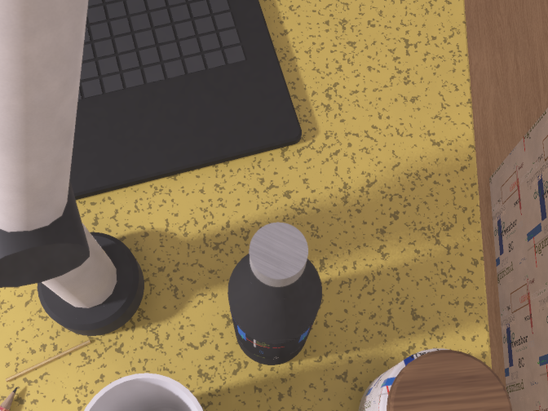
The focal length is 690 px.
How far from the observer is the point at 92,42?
2.109ft

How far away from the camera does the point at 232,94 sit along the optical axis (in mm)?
628

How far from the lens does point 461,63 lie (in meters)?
0.657

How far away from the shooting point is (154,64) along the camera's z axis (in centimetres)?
63.6

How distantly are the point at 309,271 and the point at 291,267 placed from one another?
0.235ft

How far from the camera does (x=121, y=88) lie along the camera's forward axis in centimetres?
62.6

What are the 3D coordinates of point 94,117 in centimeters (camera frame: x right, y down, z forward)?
(-15.9, -7.8, 61.7)

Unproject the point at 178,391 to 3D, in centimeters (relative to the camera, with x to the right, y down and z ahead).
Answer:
(-6.4, 12.3, 46.2)

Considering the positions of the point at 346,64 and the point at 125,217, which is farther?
the point at 346,64

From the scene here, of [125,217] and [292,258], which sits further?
[125,217]

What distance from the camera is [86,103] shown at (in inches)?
24.47

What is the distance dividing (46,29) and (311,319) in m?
0.261

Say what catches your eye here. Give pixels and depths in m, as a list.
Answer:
- bottle (274, 295): 0.381 m

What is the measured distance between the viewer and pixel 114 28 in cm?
64.7

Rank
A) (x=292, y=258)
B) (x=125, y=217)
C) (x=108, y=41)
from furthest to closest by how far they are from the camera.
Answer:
1. (x=108, y=41)
2. (x=125, y=217)
3. (x=292, y=258)

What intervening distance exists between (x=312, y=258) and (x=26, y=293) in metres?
0.239

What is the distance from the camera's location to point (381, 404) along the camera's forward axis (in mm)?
442

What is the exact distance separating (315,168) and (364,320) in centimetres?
14.1
